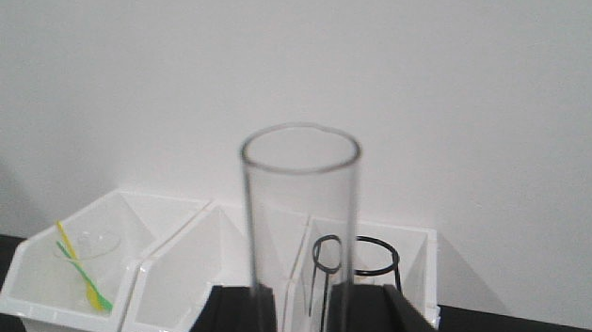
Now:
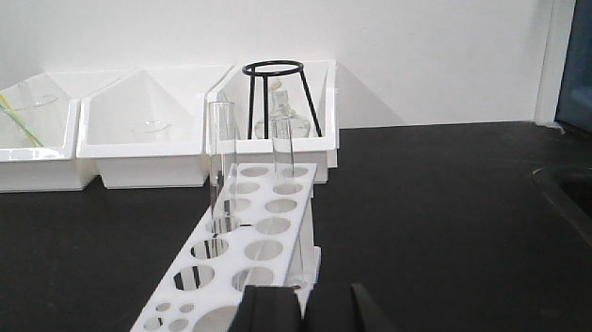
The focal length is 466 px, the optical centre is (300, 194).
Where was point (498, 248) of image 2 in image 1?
out of view
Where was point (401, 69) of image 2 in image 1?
[515, 254]
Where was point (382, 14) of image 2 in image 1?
[501, 192]
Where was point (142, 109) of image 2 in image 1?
[208, 250]
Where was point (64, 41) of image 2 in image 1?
[142, 163]
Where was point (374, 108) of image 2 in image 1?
[473, 288]
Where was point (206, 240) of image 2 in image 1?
out of view
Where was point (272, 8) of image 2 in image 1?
[369, 166]
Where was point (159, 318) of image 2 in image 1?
out of view
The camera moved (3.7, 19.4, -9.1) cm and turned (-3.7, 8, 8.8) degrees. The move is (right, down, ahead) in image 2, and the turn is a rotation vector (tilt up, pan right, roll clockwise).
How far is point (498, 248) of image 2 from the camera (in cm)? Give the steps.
Same point in image 1: out of view, so can't triangulate
Estimated depth ≈ 43.2 cm
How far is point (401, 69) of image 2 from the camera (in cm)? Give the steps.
Same point in image 1: (515, 254)
Lens distortion: small
Corrected for the turn = (515, 254) rotated by (3.7, -8, -8.8) degrees = (444, 195)
Parallax in y = 195 − 69 = 126 px
Pixels from centre = 195 − 194 = 1 px
Depth = (focal length × move down − pixels from centre × move ahead) ÷ parallax = (466 × 19.4 − 1 × (-9.1)) ÷ 126 = (9040.4 − (-9.1)) ÷ 126 = 9049.5 ÷ 126 = 71.8 cm
